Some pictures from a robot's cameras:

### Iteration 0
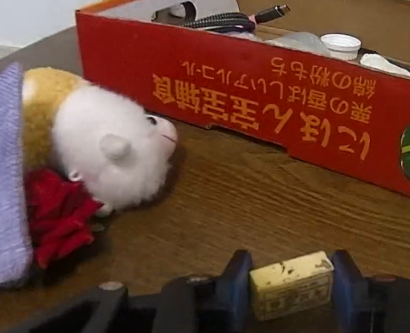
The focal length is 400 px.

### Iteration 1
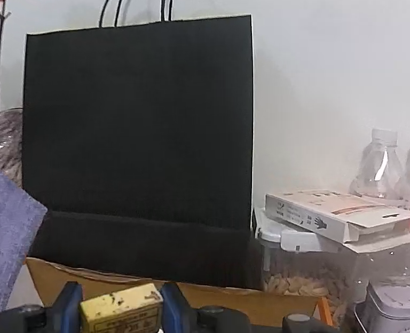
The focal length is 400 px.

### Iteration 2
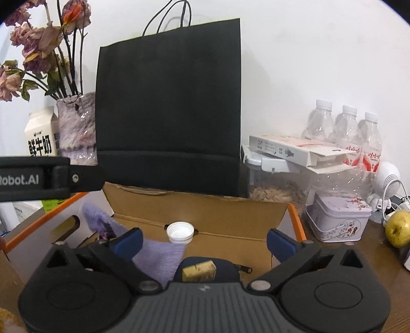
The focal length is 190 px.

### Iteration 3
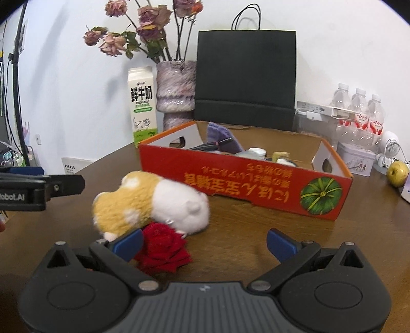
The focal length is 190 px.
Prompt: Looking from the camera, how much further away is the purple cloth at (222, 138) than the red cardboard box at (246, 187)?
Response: 4.0 in

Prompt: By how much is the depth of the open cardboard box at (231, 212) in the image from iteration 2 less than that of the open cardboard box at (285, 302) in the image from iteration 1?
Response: 3.3 in

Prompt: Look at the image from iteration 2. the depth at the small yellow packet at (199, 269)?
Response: 6.6 in

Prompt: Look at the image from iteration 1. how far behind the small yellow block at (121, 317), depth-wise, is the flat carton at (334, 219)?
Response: 8.7 in

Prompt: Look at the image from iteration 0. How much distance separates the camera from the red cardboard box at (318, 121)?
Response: 8.4 in

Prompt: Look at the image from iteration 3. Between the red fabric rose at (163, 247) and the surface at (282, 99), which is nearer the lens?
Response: The red fabric rose at (163, 247)

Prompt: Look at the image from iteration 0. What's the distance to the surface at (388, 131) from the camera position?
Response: 7.5 in

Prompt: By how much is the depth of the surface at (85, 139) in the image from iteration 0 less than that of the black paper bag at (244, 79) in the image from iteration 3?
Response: 8.1 in

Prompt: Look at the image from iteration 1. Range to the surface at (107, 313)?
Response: 4.7 in

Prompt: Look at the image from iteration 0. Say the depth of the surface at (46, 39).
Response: 19.3 in

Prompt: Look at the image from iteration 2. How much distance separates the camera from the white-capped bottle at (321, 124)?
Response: 11.6 in

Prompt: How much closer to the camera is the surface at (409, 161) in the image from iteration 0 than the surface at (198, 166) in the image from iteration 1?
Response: 7.2 in

